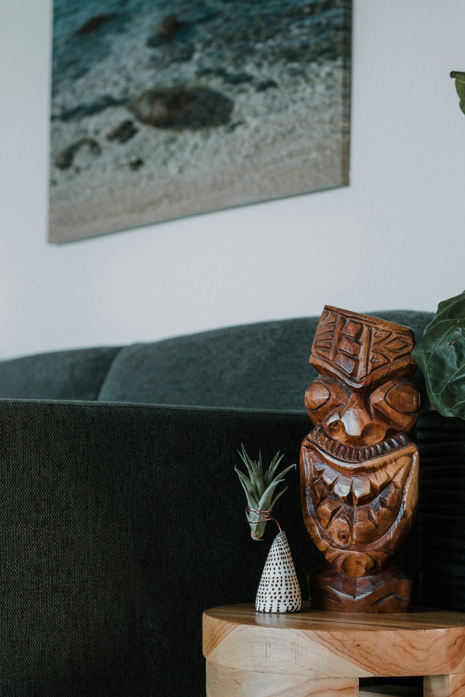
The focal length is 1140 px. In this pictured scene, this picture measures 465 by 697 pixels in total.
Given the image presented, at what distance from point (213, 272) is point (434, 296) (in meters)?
0.68

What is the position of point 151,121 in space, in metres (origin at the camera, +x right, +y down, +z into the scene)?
(-0.19, -0.54, 2.80)

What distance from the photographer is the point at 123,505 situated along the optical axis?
1.41 meters

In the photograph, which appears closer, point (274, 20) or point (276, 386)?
point (276, 386)

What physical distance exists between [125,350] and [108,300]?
61cm

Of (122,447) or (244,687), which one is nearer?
(244,687)

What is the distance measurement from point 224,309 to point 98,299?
1.78 ft

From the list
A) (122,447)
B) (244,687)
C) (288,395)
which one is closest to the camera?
(244,687)

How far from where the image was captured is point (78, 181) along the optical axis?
10.0 feet

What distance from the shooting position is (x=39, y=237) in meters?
3.24

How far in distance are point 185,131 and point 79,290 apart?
1.94 ft

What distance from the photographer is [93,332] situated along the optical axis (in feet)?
9.87

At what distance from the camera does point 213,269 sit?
2608mm

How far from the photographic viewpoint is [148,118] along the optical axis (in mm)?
2806

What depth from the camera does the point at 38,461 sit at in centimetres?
134

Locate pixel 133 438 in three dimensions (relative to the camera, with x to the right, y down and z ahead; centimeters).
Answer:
(-12, 11, 142)

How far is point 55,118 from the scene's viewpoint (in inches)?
123

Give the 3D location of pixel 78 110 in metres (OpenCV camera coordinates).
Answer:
(-0.40, -0.61, 3.05)

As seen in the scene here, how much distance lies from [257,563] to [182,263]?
127 centimetres

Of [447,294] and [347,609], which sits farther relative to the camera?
[447,294]

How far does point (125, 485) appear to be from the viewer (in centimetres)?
141

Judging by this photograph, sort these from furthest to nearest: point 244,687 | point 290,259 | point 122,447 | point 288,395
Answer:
point 290,259
point 288,395
point 122,447
point 244,687

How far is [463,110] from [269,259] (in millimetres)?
1090
